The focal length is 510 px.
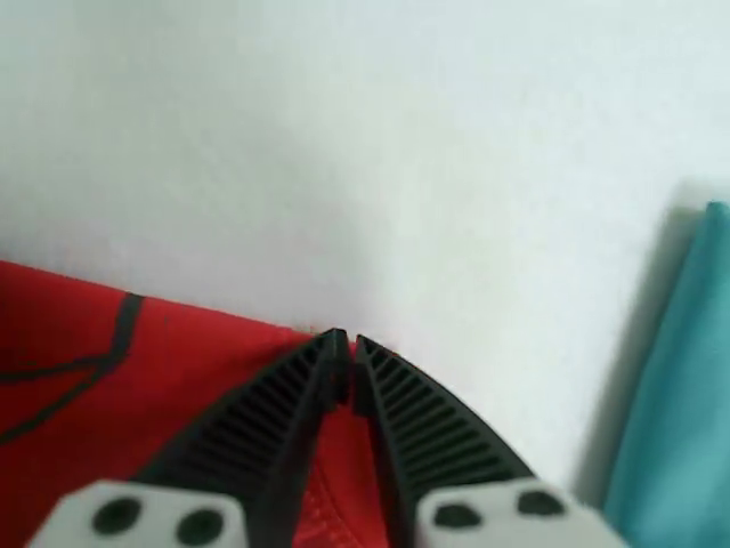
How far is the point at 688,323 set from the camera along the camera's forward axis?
0.12 meters

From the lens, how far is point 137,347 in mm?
124

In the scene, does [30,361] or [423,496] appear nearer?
[423,496]

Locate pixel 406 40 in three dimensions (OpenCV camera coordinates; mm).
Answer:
(7, -52, 115)

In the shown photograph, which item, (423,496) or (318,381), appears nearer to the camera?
(423,496)

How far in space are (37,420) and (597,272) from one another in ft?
0.46

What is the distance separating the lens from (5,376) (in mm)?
121

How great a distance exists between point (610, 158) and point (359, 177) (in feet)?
0.19

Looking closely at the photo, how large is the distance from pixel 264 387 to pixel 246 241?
0.121 ft

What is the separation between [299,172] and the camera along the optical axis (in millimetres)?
121

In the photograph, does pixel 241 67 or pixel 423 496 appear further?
pixel 241 67

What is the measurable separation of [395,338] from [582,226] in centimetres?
5.3

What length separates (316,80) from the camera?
11.7 cm

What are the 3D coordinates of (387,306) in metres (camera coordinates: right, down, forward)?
(0.003, 0.008, 0.128)

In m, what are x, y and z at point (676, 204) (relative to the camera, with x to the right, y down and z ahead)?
(0.072, -0.017, 0.123)

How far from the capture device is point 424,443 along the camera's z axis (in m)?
0.09

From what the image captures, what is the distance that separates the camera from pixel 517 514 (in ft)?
0.24

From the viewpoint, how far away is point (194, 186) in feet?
0.40

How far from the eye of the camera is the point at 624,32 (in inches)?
4.54

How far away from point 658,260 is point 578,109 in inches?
1.65
